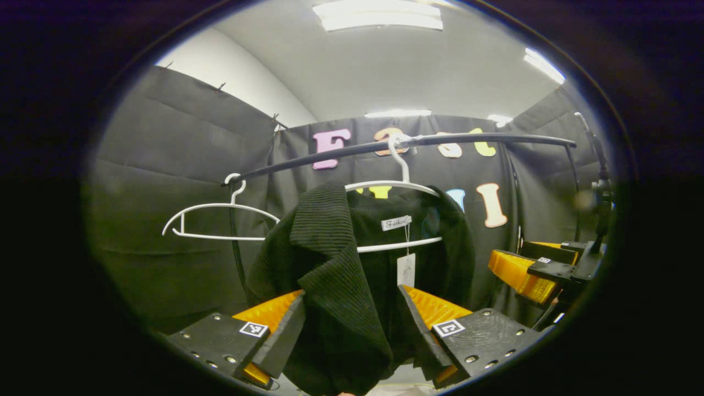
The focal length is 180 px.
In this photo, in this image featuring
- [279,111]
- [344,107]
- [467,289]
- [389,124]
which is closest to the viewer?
[467,289]

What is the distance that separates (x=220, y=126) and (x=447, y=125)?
1596 millimetres

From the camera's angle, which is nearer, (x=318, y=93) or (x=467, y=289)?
(x=467, y=289)

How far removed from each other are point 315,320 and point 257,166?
1.332 meters

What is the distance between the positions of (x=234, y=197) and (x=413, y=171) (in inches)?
37.71

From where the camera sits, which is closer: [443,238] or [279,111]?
[443,238]

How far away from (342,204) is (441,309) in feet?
0.475

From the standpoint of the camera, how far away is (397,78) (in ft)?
5.682

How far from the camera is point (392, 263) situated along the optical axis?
25.9 centimetres

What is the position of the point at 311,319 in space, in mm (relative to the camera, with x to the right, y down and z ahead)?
(-40, 134, 135)

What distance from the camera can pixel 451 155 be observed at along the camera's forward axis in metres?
0.961

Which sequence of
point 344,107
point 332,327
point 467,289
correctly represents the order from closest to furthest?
1. point 332,327
2. point 467,289
3. point 344,107

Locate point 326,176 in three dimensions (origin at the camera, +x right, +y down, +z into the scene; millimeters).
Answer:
(-167, -193, 1196)

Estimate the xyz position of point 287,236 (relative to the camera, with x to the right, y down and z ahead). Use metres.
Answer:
(-0.068, 0.043, 0.177)

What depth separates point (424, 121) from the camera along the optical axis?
3.515 feet

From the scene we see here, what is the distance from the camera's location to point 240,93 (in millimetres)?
1038

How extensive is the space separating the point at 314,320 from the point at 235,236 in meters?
0.444

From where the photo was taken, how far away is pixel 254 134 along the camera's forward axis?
3.853 ft

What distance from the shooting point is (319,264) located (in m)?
0.157

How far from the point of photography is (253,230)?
108.3 centimetres

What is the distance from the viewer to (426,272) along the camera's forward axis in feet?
0.926

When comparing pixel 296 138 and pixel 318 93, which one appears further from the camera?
pixel 318 93

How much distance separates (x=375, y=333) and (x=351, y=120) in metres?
1.431
